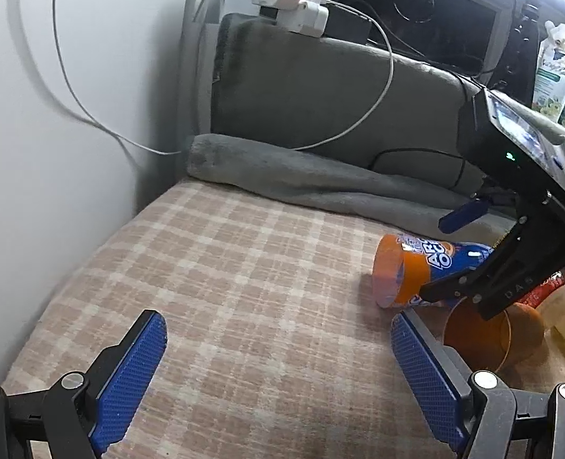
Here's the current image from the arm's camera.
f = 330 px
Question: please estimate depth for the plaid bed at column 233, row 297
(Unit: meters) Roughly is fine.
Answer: approximately 0.25 meters

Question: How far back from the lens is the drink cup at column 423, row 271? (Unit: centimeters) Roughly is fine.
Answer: approximately 24 centimeters

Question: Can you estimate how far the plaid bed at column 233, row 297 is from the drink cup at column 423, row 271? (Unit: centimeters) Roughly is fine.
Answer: approximately 15 centimeters

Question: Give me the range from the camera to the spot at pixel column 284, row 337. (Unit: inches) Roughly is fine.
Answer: approximately 9 inches

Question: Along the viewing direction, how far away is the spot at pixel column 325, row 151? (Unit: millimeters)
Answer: approximately 402 millimeters

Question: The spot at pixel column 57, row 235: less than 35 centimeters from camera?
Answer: yes

